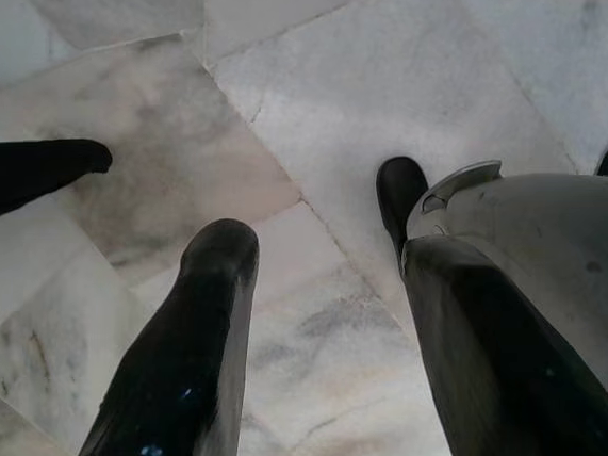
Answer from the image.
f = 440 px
**Question:** Pick the nearer of the spot at pixel column 575, row 90 and the spot at pixel column 270, row 402. Return JSON.
**Answer:** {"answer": "spot at pixel column 575, row 90"}

**Question:** Find how much deeper the spot at pixel column 42, row 125 is than the spot at pixel column 477, row 281 in this image. Give it in centimetres. Return JSON.
**Answer:** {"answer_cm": 57.2}

**Question:** How far is the spot at pixel column 145, row 173 from me, looking through this camera? Give it in centimetres. Return JSON.
**Answer:** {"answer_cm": 64.1}

**Question:** What is the distance between the camera and the spot at pixel column 319, row 50? Give it in centimetres. Return JSON.
**Answer:** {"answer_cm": 58.4}

**Question:** What distance separates the spot at pixel column 319, row 50 from the spot at pixel column 270, row 402? Give it in centimetres. Return JSON.
**Answer:** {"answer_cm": 53.1}

**Question:** what's the real distance the spot at pixel column 477, row 281 to the spot at pixel column 86, row 103
Give it in centimetres. Return JSON.
**Answer:** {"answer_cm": 68.7}

**Question:** At what distance from the camera does the spot at pixel column 86, row 103 appear? Give it in centimetres. Return JSON.
**Answer:** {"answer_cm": 63.2}

**Question:** Using depth, how far is the spot at pixel column 145, row 173 from the spot at pixel column 575, row 90? Give it in centimetres. Return JSON.
**Answer:** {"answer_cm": 60.4}

